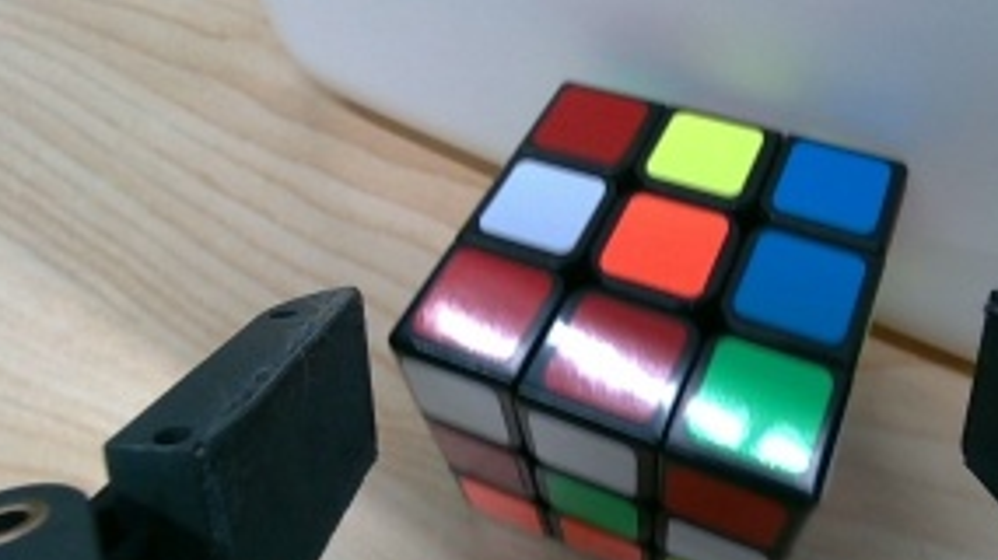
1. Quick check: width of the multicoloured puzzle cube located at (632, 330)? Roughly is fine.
Looks like 2 inches.
